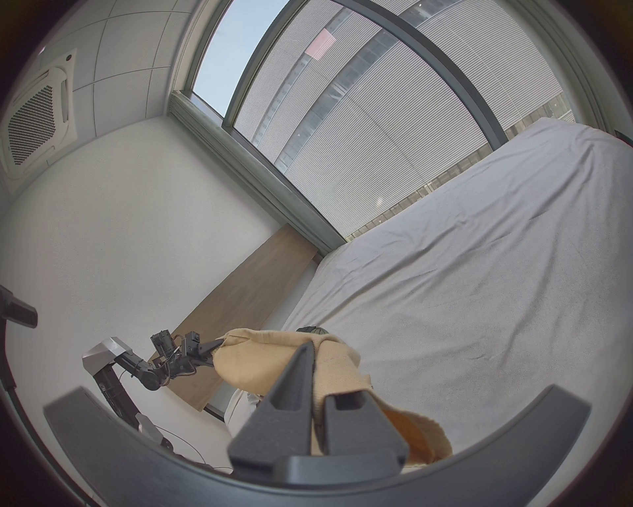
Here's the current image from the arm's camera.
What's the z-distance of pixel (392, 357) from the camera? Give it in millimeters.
371 mm.

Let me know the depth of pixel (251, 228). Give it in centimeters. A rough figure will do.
139 cm.

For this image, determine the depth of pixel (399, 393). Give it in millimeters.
283 mm.

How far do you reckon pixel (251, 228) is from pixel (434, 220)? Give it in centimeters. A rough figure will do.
130 cm.

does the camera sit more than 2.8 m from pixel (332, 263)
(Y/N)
N.

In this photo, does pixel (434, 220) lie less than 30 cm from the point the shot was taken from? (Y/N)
N.

